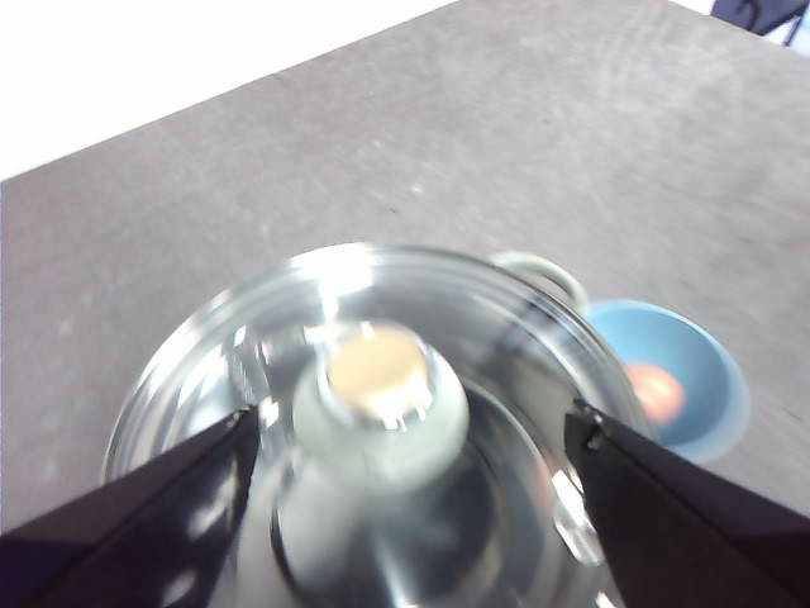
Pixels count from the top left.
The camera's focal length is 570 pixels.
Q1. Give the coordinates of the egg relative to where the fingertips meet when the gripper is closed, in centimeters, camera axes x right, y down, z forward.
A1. [16.6, 3.6, 25.4]

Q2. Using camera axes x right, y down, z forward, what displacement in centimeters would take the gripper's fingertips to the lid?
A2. [0.0, 0.0, 8.1]

